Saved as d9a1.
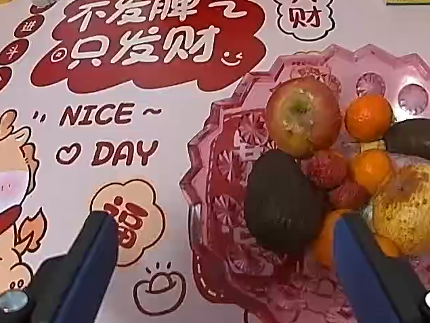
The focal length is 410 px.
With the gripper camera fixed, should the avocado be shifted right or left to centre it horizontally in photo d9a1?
left

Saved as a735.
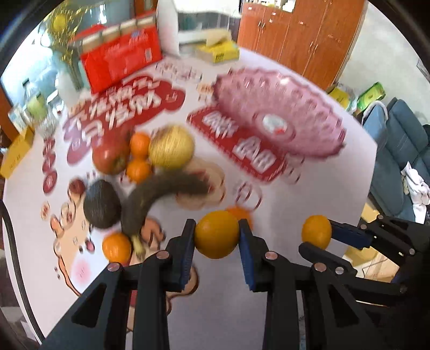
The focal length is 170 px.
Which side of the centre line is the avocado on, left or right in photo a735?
left

